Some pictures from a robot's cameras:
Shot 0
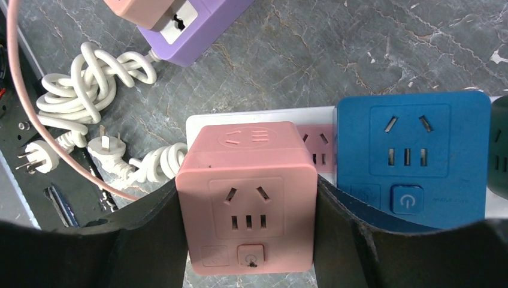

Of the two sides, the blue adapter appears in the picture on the right.
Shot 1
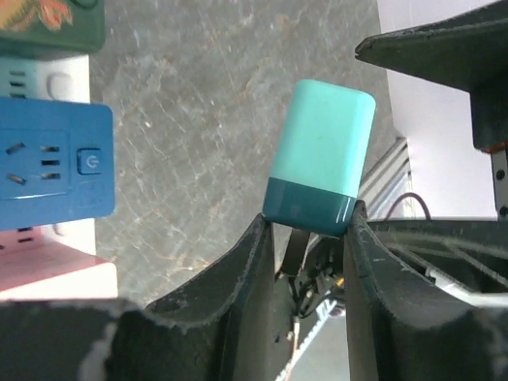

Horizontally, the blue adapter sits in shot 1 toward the left.
